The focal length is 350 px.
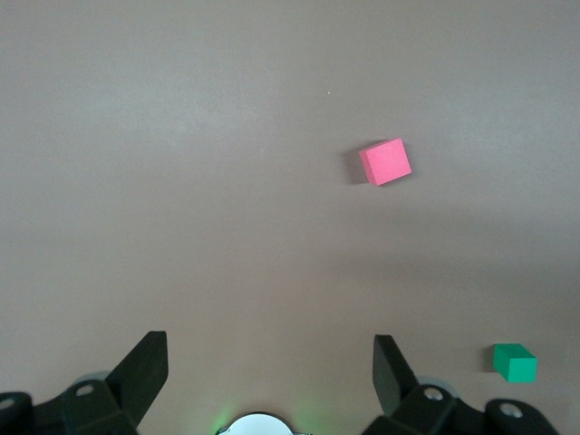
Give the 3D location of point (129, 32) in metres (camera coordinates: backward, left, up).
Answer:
(-0.583, 0.274, 0.317)

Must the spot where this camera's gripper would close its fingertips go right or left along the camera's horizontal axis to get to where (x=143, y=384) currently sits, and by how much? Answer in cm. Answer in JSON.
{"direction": "left", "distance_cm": 4.4}

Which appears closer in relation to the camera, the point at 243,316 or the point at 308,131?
the point at 308,131

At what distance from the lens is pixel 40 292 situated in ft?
2.205

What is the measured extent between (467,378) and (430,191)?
38.9 cm

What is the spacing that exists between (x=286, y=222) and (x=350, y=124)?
205 millimetres

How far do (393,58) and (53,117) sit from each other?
59.7 centimetres

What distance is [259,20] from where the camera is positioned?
578 mm

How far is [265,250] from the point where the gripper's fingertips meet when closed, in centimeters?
49.0

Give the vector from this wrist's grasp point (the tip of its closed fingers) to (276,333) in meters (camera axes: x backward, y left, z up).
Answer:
(-0.519, 0.021, -0.157)

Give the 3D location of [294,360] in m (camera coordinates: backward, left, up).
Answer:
(-0.694, -0.002, -0.275)

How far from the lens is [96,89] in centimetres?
60.0

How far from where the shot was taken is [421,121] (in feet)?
1.987

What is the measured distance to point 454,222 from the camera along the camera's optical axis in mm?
638

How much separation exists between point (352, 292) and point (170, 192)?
38.3 centimetres

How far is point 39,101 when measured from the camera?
0.605 meters

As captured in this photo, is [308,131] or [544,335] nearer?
[308,131]

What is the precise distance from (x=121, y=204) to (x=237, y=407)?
46.5cm

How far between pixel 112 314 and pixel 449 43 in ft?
2.569

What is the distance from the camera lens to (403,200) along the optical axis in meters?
0.632

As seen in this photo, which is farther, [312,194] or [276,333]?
[276,333]

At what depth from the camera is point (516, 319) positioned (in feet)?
2.208

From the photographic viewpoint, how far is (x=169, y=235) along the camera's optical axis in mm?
648

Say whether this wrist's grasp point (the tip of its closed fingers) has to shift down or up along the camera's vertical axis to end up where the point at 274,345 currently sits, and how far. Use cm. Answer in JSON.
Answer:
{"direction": "down", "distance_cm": 18.2}

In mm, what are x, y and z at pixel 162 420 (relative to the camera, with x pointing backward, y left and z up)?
(-724, 271, -415)
